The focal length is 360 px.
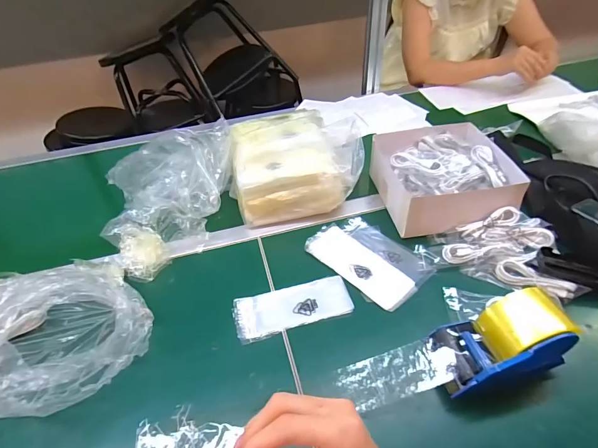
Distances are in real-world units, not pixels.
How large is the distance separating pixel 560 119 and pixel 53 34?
6.162 feet

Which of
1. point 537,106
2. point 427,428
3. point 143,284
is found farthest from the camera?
point 537,106

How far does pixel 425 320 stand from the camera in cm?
50.0

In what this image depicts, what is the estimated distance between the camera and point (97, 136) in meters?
1.521

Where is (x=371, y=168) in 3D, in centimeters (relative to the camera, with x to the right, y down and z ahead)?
(15.0, -11.6, 74.3)

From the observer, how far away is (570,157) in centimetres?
75.9

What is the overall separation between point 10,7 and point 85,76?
1.640ft

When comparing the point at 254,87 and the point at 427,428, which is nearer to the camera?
the point at 427,428

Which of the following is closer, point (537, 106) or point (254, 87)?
point (537, 106)

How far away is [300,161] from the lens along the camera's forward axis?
2.047 feet

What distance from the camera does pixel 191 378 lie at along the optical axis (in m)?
0.514

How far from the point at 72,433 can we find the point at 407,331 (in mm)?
453

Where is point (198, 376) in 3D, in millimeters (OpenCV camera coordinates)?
(-147, 223, 515)

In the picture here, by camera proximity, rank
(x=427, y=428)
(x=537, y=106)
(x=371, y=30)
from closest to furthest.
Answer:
(x=427, y=428)
(x=371, y=30)
(x=537, y=106)

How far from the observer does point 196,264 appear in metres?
0.620

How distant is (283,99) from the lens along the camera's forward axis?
1748 mm

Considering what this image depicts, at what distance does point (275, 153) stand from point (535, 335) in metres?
0.459

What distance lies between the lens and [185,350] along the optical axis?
1.785 feet

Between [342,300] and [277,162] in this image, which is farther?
[277,162]

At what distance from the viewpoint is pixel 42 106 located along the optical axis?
5.945ft

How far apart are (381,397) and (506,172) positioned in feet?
1.464

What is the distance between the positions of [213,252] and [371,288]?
28.1 cm

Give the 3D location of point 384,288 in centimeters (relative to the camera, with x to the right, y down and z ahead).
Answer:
(13.1, 9.9, 54.7)
